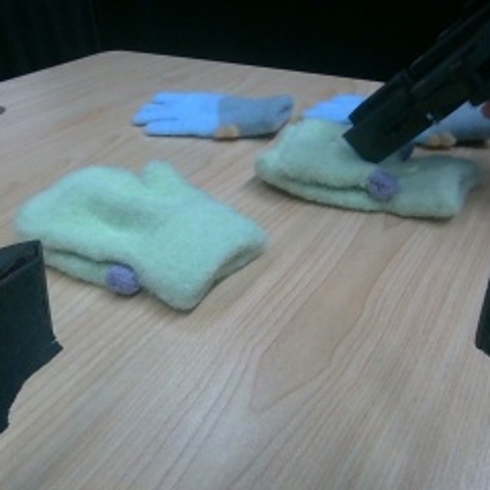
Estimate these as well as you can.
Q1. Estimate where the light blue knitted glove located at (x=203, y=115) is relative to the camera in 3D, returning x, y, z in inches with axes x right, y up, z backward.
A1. (-0.6, 4.1, -13.9)

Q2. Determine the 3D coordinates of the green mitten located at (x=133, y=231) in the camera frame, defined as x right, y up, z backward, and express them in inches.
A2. (-1.6, 0.3, -8.1)

